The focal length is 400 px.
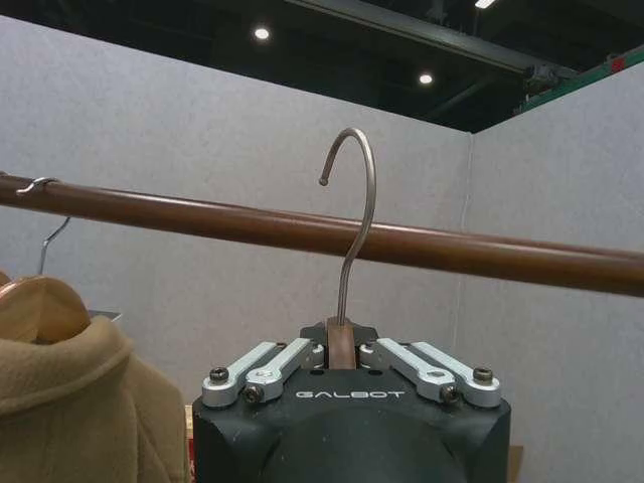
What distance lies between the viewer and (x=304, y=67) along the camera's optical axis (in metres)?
3.165

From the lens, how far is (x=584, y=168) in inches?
57.56

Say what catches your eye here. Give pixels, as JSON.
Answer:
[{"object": "hook", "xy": [371, 191]}]

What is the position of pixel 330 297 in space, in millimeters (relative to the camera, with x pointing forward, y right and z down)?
(1952, 64, 262)

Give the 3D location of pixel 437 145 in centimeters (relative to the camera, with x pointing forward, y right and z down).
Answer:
(211.8, 64.4, -53.3)

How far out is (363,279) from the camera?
200.0 cm

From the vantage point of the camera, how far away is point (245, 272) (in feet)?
6.090

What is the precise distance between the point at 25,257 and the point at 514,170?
2.174 metres

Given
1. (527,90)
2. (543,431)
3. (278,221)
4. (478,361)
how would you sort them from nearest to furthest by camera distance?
1. (278,221)
2. (543,431)
3. (478,361)
4. (527,90)

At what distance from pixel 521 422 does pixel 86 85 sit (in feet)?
7.512

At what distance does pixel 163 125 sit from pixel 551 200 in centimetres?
169.2

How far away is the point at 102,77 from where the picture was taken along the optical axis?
1702 mm

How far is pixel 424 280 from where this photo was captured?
2.056 metres

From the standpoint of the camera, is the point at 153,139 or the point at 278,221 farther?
the point at 153,139

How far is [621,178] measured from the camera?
131.7cm

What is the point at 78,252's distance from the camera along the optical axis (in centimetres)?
167.9

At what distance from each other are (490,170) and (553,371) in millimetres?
1001

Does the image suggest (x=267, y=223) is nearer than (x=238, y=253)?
Yes
